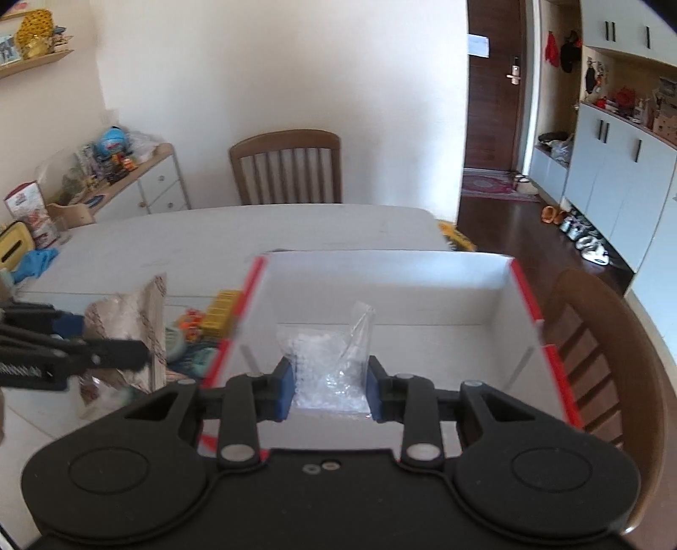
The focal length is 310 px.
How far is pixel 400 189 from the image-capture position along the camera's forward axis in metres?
1.286

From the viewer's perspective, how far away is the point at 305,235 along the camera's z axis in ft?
1.816

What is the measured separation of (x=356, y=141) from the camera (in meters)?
1.162

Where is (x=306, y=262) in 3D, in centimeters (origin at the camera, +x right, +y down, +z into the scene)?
(-2.7, -2.7, 33.2)

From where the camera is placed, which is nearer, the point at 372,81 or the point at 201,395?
the point at 201,395

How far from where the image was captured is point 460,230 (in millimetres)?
1912

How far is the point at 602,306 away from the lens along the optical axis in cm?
34.6

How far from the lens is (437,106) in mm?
1029

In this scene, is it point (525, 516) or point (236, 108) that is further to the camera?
point (236, 108)

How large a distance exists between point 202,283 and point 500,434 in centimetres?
48.7

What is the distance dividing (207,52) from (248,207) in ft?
2.826

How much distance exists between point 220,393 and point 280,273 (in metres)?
0.260

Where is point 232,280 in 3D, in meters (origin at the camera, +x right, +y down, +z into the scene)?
(-0.154, -0.013, 0.474)

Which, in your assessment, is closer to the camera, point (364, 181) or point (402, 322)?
point (402, 322)

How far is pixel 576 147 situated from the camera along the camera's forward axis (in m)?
1.595

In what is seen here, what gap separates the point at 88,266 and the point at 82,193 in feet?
1.970

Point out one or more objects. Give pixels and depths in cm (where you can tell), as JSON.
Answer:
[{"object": "box", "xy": [423, 262], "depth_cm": 31.6}, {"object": "clear bag", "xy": [327, 367]}]

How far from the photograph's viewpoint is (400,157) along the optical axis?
1192 millimetres
